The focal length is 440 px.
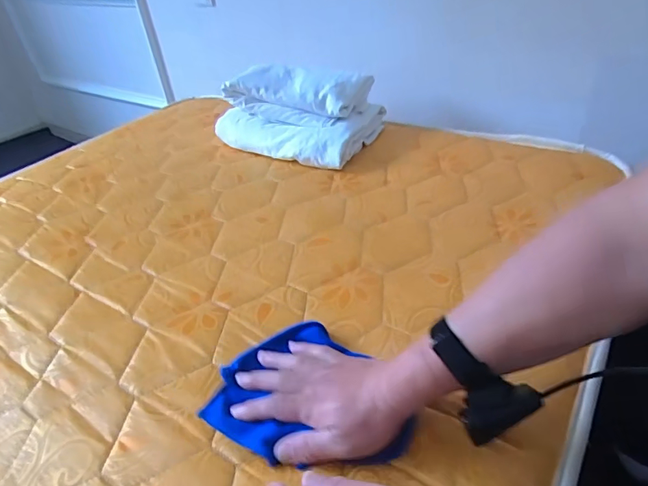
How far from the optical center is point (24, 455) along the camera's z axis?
45.2 cm

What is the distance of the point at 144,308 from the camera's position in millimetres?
608

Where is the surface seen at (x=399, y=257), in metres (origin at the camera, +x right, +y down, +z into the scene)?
(0.108, 0.021, 0.628)

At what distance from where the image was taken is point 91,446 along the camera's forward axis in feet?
1.472

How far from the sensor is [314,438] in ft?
1.340

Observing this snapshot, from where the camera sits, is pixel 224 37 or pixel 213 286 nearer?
pixel 213 286

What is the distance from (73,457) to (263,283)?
0.289m

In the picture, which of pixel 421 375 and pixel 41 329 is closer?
pixel 421 375

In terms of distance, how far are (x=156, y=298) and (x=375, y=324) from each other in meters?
0.310

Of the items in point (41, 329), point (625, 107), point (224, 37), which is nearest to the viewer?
point (41, 329)

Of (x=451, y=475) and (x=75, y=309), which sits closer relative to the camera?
(x=451, y=475)

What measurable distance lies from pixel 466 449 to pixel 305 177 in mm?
579

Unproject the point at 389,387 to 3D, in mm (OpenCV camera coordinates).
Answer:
(59, 131, 394)

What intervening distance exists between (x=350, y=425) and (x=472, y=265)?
12.16 inches

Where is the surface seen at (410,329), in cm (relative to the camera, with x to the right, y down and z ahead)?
(10.5, 10.5, 52.9)

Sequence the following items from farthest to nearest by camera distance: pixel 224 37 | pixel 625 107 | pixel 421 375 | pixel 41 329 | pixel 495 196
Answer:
1. pixel 224 37
2. pixel 625 107
3. pixel 495 196
4. pixel 41 329
5. pixel 421 375

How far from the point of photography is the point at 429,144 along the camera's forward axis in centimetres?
91.3

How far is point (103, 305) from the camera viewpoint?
2.051ft

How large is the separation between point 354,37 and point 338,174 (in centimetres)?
62.2

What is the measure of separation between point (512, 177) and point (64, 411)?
0.740 metres

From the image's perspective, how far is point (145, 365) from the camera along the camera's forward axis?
52.9 centimetres

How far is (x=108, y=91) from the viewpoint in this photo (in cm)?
188.3

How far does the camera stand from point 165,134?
110.1 centimetres
